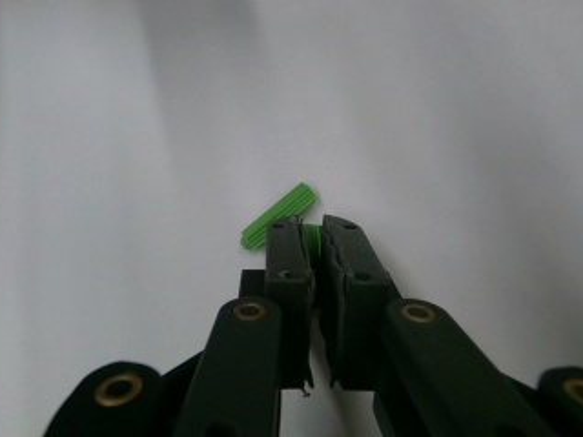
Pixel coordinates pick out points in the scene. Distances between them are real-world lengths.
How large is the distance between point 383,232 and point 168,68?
0.306ft

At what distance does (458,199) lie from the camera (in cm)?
11.2

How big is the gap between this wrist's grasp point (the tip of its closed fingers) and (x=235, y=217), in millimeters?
22

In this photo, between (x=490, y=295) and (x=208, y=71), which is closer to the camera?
(x=490, y=295)

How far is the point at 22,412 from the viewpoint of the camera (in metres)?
0.109

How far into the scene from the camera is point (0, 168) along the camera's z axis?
133mm

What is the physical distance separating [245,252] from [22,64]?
120 mm

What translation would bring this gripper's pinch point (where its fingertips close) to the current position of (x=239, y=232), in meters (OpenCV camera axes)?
(-0.018, -0.002, 0.004)

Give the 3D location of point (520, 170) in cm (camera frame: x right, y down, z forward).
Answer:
(6.3, -1.3, 11.3)

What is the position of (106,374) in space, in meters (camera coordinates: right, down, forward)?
(-0.027, 0.023, 0.056)

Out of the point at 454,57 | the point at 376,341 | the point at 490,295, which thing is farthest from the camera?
the point at 454,57

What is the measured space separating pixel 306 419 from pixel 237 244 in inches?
1.96

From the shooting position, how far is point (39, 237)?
0.124 meters

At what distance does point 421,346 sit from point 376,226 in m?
0.054

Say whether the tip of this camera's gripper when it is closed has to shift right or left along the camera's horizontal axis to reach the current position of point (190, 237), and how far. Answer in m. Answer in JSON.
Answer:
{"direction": "left", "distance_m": 0.034}

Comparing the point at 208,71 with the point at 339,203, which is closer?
the point at 339,203

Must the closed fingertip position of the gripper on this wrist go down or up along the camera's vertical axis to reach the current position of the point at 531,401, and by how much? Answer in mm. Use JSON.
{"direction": "down", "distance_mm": 20}

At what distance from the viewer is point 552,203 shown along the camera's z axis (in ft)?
0.357

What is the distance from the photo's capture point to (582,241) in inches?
4.15

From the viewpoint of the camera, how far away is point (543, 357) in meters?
0.098

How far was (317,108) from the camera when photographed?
126 millimetres

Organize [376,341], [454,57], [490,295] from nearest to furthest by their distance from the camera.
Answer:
[376,341]
[490,295]
[454,57]

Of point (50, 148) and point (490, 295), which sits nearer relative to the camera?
point (490, 295)

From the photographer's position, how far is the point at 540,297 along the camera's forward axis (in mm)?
102

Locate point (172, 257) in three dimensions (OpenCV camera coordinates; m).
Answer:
(-0.036, 0.012, 0.117)

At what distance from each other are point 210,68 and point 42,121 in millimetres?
64
